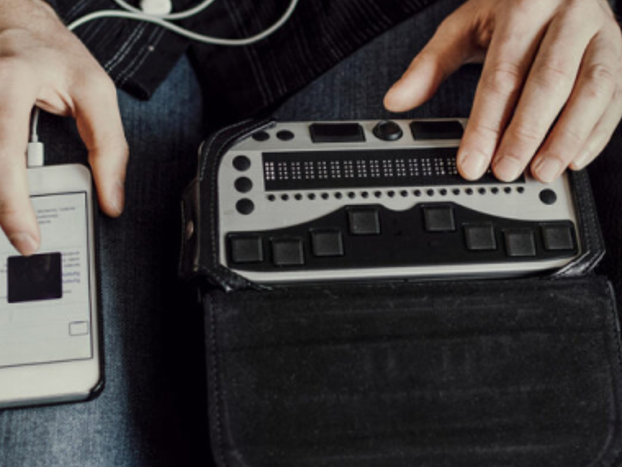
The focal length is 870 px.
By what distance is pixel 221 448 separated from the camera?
515 mm

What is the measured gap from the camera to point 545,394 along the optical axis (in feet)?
1.76

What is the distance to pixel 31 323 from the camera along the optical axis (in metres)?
0.58

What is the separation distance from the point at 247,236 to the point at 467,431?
0.59ft

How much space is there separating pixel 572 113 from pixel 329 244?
189 mm

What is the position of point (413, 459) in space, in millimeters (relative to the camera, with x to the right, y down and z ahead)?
(61, 133, 518)

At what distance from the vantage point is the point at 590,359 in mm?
545

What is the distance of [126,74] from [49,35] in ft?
0.27

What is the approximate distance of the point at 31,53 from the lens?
0.58 metres

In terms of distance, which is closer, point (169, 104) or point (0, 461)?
point (0, 461)

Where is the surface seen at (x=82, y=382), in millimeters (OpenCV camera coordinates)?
(-147, 96, 571)

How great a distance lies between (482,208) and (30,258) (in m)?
0.30

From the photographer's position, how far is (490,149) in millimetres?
579

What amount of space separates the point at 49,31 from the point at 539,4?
35cm

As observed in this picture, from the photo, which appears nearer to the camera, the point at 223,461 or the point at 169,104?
the point at 223,461

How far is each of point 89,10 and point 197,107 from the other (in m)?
0.12

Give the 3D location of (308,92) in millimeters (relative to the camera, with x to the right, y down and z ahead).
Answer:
(-1, -114, 699)

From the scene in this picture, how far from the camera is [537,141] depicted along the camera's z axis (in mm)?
576

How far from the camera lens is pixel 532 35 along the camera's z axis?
23.8 inches

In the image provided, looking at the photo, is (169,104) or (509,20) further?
(169,104)

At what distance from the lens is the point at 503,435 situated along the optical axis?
0.53m
